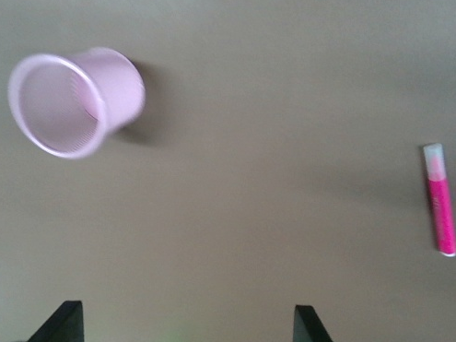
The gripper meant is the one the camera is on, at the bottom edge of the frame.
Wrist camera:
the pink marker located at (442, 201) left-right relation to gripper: Right.
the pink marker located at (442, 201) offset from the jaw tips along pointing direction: 0.205 metres.
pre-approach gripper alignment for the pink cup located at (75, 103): 0.141 metres left, 0.138 metres up.
